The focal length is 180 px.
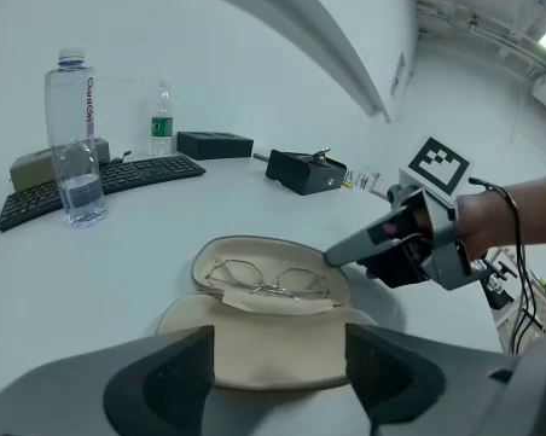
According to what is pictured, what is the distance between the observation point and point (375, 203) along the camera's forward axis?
57.8cm

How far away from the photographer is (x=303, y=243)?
27.0 centimetres

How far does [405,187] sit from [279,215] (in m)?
0.21

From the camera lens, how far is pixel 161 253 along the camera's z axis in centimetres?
19.0

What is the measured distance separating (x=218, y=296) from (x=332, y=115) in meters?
1.54

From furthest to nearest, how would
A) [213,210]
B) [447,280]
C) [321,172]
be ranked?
[321,172]
[213,210]
[447,280]

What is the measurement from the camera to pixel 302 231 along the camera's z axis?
0.30 meters

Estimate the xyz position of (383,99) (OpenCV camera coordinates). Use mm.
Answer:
(1116, -1261, 1561)

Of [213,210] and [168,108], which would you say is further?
[168,108]

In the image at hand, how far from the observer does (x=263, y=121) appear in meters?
0.86

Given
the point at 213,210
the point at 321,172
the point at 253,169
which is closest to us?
the point at 213,210

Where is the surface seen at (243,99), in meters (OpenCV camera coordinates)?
(-0.126, -0.503, 0.710)

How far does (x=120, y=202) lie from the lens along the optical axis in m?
0.26

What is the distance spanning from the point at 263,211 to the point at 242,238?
0.451ft

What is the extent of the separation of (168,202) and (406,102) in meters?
3.27

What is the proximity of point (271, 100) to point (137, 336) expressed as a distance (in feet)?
3.21

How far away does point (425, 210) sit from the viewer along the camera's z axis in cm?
14.4

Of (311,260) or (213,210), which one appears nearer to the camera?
(311,260)

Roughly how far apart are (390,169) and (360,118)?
124.4 cm

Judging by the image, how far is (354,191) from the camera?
636mm

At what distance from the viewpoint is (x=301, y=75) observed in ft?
2.84

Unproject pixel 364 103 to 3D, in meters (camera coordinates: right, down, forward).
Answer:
(0.912, -1.203, 1.615)
